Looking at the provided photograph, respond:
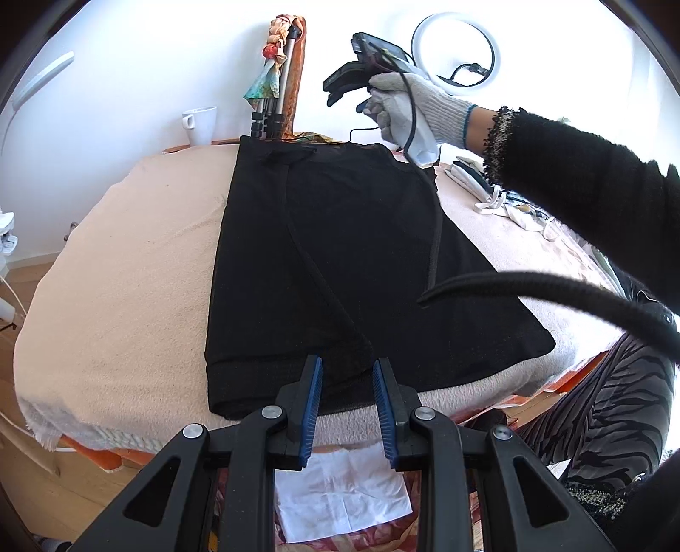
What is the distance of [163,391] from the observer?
0.424 ft

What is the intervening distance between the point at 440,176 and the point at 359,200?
0.302 m

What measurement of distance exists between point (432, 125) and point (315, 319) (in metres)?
0.233

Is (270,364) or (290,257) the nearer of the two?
(270,364)

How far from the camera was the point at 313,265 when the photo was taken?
220 millimetres

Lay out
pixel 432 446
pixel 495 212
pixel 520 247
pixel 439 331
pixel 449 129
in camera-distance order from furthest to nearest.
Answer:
pixel 495 212 > pixel 520 247 > pixel 449 129 > pixel 439 331 > pixel 432 446

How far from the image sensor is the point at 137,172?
338mm

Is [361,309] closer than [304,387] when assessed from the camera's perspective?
No

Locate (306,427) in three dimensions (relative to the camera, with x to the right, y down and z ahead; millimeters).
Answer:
(-11, 42, 73)

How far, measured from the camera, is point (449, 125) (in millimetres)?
212

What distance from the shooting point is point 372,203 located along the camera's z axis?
0.327 meters

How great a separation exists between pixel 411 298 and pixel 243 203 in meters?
0.212

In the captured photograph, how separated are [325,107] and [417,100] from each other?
1.296 feet

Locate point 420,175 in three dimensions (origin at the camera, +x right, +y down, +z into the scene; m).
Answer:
(0.142, -0.213, 0.429)

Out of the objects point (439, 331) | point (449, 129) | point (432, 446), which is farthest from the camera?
point (449, 129)

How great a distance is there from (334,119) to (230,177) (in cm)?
35.4

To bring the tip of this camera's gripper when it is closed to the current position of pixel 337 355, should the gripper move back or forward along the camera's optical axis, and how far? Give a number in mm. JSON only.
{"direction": "forward", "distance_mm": 30}

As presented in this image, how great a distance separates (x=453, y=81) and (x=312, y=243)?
0.587 m

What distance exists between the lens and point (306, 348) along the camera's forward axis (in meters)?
0.162

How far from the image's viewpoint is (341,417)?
5.66 inches

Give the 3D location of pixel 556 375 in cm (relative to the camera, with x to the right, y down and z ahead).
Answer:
(26.2, 10.1, 22.7)

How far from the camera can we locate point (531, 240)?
401 mm

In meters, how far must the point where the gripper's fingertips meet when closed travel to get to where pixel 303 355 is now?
0.036

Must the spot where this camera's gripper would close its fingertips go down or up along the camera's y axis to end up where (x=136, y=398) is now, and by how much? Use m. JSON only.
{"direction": "down", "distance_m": 0.034}

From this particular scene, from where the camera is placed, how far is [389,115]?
24.9 cm

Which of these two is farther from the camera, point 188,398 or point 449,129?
point 449,129

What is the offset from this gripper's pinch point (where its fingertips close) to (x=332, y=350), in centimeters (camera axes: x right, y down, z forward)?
(-0.6, 0.3, 3.3)
